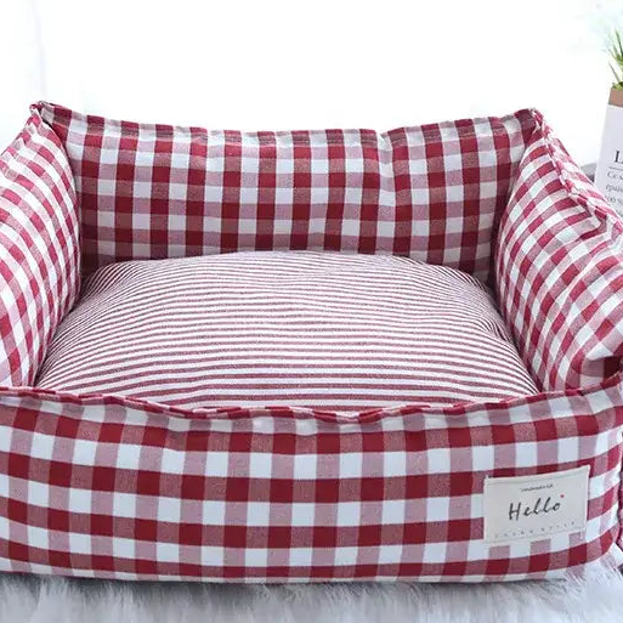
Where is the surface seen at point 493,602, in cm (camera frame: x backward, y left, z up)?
(-106, -16, -26)

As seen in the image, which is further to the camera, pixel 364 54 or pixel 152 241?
pixel 364 54

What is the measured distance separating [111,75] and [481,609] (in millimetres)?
1206

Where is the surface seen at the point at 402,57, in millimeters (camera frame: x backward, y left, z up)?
(-1965, -152, 425)

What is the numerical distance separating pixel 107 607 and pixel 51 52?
1152 millimetres

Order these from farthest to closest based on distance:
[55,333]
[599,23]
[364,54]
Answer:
[364,54] → [599,23] → [55,333]

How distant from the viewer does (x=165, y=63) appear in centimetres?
195

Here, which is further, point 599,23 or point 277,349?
point 599,23

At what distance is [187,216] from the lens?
141 cm

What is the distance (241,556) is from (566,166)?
0.60 m

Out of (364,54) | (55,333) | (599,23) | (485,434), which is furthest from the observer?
(364,54)

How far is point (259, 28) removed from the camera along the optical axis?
1.92 metres

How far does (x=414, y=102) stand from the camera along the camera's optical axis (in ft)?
6.59

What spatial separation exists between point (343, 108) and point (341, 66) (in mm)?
75

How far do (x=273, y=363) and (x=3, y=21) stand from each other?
817mm

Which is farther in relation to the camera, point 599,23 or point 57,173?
point 599,23

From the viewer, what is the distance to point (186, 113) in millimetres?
1992

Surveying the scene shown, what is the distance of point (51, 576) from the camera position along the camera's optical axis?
105 cm

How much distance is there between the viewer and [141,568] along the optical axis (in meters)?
1.02

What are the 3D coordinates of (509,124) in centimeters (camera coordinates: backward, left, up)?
(-144, -24, 23)

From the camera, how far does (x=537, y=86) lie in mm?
2039

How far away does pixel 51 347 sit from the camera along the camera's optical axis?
1229 mm

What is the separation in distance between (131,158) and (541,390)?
56cm
